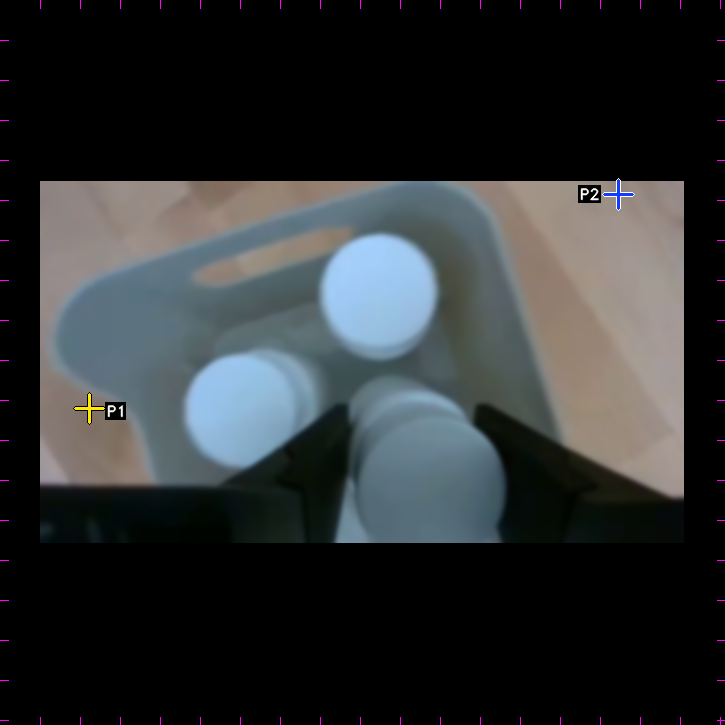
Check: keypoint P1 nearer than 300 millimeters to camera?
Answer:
Yes
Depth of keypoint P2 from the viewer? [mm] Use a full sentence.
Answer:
The camera's distance to keypoint P2 comes out to 171 millimeters.
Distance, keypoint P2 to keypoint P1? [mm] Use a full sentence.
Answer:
The direct distance between keypoint P2 and keypoint P1 works out to 296 millimeters.
